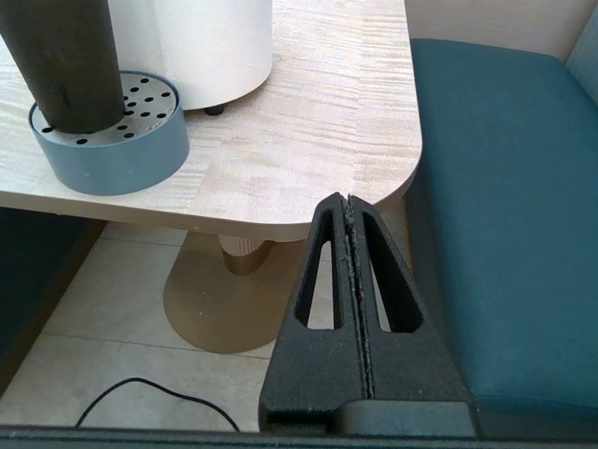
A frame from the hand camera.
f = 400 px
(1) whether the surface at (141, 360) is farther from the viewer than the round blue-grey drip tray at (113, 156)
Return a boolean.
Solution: true
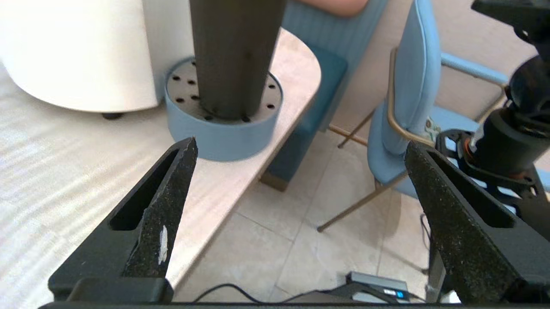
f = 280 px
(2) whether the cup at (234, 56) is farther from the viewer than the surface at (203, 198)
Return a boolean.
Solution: false
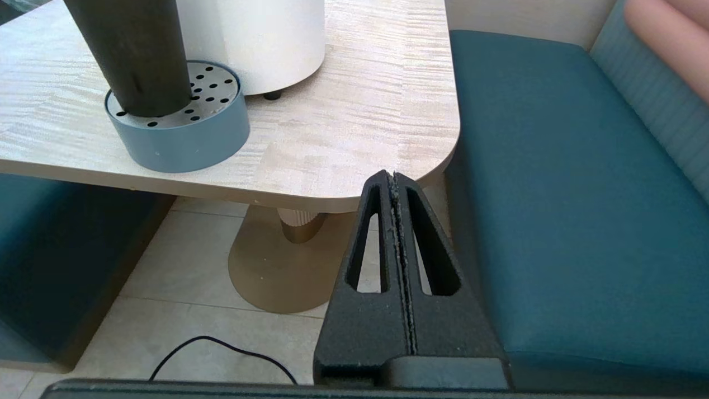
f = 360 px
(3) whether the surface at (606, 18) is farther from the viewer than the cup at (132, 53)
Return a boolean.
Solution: true
